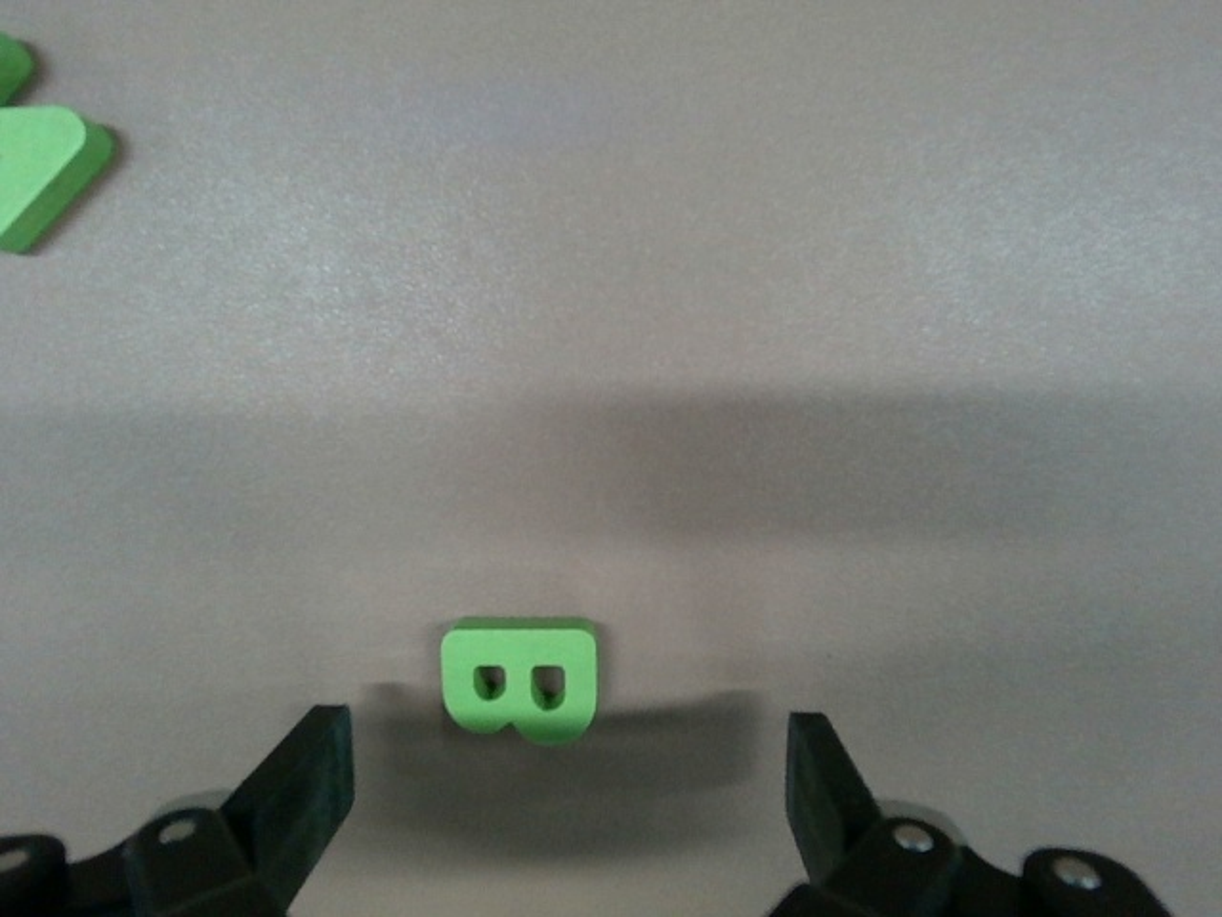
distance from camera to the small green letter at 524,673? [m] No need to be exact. 0.15 meters
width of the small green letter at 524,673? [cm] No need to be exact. 3 centimeters
